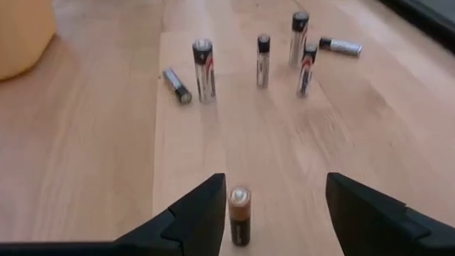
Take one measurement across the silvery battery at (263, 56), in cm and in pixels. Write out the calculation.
True span ≈ 4.4 cm
Edges: (262, 87), (264, 34)
Span in pixels = √((264 - 262)² + (87 - 34)²) = 53 px
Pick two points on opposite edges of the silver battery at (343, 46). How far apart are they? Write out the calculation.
True span ≈ 4.2 cm
Edges: (319, 41), (360, 51)
Span in pixels = √((360 - 319)² + (51 - 41)²) = 42 px
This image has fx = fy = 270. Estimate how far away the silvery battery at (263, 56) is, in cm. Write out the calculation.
Distance = focal length × true span / span in pixels = 270 × 4.4 / 53 = 22.4 cm
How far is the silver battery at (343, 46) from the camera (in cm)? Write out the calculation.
Distance = focal length × true span / span in pixels = 270 × 4.2 / 42 = 27.0 cm
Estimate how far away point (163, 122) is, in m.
0.207
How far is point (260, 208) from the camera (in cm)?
15.8
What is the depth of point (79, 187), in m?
0.165
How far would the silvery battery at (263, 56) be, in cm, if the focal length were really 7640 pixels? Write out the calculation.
Distance = focal length × true span / span in pixels = 7640 × 4.4 / 53 = 634.3 cm
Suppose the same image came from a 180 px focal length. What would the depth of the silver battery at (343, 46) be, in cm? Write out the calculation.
Distance = focal length × true span / span in pixels = 180 × 4.2 / 42 = 18.0 cm
